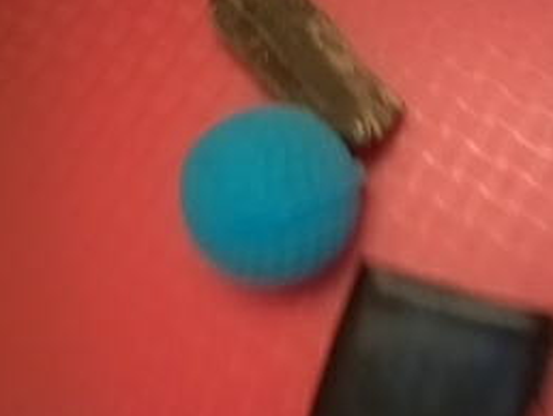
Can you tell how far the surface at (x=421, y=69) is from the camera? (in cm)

19.0

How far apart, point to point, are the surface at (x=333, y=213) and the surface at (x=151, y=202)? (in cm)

6.3

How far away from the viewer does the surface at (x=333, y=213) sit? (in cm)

16.2

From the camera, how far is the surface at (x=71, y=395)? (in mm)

201

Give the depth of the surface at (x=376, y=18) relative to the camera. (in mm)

196

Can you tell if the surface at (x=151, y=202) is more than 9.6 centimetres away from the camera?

yep

